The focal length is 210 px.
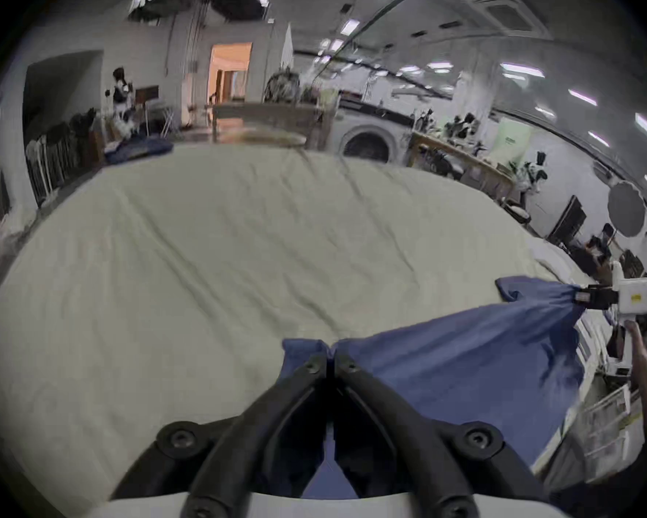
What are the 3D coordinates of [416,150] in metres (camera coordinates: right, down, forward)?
(0.752, -0.885, 1.447)

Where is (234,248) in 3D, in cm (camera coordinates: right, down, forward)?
(-13.8, -1.7, 30.4)

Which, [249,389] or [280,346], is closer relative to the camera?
[249,389]

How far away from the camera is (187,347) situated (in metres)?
0.182

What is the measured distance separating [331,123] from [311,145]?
315mm

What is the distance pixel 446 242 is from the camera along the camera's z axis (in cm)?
45.5

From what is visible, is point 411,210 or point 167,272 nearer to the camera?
point 167,272

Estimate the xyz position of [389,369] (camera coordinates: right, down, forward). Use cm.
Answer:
(5.7, 9.5, 15.8)

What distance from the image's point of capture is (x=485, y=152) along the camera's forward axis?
3.829 metres

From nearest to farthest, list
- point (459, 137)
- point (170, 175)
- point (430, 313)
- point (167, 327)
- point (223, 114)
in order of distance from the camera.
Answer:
1. point (167, 327)
2. point (430, 313)
3. point (170, 175)
4. point (223, 114)
5. point (459, 137)

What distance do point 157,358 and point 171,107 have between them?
6.137 meters

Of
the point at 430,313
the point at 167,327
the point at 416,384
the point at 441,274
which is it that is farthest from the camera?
the point at 441,274

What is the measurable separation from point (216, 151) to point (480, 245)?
37.02 inches

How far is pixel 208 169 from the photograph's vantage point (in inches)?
20.01

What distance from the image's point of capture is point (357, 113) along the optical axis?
3.792 feet

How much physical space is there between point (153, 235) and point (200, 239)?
9.6 centimetres

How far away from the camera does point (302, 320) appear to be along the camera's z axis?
0.792 feet

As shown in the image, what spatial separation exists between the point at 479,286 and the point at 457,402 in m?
0.310

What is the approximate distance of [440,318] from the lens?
269mm

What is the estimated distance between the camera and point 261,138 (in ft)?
4.786

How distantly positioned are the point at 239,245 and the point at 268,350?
17.5 cm

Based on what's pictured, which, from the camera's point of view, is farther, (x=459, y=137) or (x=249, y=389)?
(x=459, y=137)

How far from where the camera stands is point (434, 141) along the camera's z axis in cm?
132.1
